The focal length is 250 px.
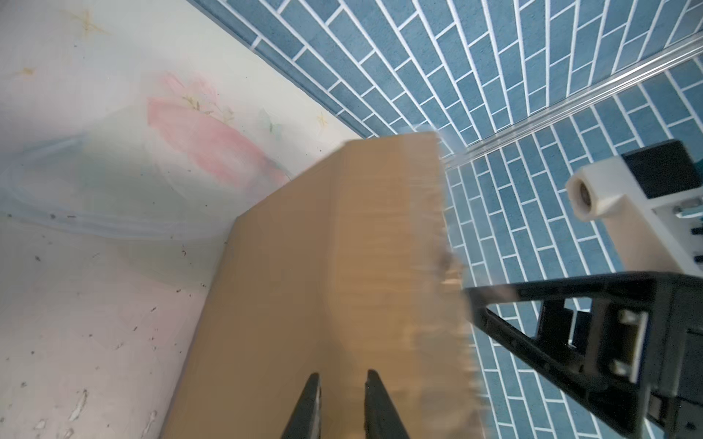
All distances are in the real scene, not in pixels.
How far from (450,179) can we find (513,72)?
1.113 feet

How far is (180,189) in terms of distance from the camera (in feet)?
0.821

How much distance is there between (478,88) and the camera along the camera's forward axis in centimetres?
56.8

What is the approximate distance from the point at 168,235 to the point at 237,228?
6.3cm

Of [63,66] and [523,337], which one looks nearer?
[523,337]

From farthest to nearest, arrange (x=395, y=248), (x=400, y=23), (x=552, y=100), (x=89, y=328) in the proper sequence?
(x=552, y=100) > (x=400, y=23) > (x=89, y=328) > (x=395, y=248)

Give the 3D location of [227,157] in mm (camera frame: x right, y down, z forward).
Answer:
(-141, -95, 303)

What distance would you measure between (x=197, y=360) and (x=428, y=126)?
69.9 cm

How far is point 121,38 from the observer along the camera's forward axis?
0.248 m

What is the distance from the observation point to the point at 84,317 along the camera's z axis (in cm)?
17.7

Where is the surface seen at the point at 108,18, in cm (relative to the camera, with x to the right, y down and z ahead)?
(-22.8, -20.4, 24.3)

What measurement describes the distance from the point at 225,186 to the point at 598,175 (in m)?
0.331

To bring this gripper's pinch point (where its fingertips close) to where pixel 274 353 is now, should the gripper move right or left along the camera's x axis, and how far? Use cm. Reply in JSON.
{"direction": "left", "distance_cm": 3.9}

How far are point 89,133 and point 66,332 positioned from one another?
149 mm

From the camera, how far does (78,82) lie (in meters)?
0.211

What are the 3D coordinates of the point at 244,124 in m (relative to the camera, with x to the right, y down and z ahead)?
(-0.134, -0.147, 0.337)

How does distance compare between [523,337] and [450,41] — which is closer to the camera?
[523,337]

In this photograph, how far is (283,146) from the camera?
1.264 feet

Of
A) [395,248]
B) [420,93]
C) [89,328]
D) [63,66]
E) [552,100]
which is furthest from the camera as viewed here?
[552,100]

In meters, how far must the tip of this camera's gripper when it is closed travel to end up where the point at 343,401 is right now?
0.012

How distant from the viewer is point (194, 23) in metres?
0.319

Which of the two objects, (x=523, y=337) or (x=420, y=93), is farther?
(x=420, y=93)

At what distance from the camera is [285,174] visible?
374 millimetres

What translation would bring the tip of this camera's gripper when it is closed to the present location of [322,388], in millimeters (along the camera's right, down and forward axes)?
(-8, 11, 17)

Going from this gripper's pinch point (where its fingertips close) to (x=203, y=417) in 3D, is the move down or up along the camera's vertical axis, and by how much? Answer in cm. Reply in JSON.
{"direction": "down", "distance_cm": 6.3}

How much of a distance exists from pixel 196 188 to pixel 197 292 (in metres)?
0.103

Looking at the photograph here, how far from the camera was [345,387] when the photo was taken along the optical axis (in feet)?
0.344
